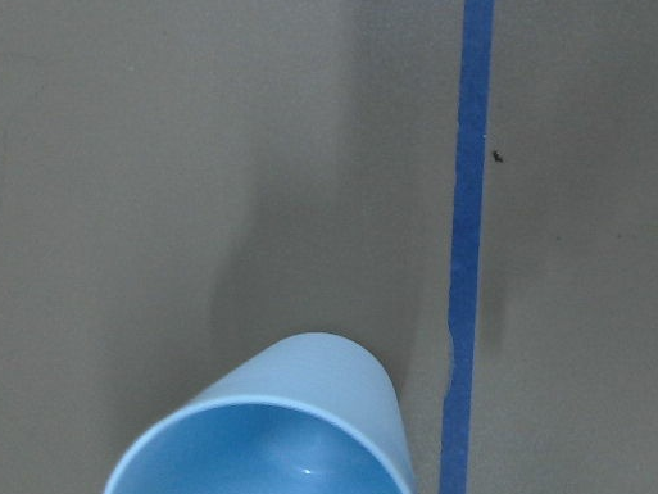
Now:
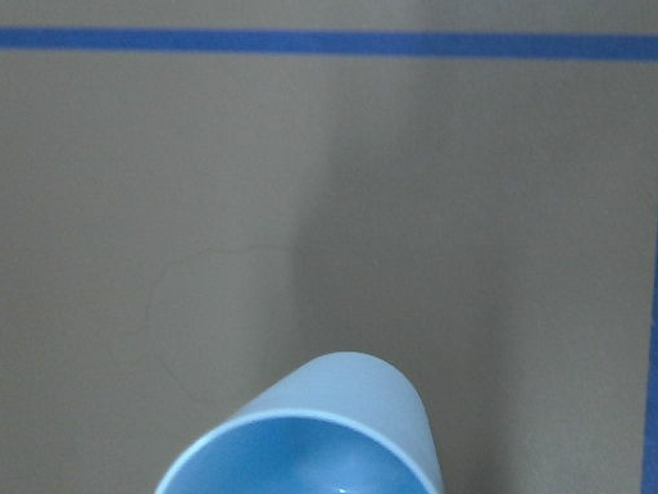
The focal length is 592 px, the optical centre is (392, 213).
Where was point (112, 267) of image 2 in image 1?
out of view
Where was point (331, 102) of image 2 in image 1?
out of view
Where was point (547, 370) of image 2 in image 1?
[342, 188]
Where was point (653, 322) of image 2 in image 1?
[460, 127]
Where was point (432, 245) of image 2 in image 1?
[204, 41]
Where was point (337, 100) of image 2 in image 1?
out of view
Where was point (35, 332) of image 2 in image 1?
out of view
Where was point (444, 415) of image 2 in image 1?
[226, 247]
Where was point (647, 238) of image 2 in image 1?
[452, 26]
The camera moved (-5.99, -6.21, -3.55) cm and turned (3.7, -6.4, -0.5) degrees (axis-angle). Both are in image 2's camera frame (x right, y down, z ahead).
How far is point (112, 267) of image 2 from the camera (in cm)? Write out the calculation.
In image 1: out of view, so can't triangulate
Depth by eye: about 28.0 cm
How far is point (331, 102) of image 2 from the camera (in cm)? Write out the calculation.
In image 1: out of view, so can't triangulate
Depth by eye: about 26.1 cm
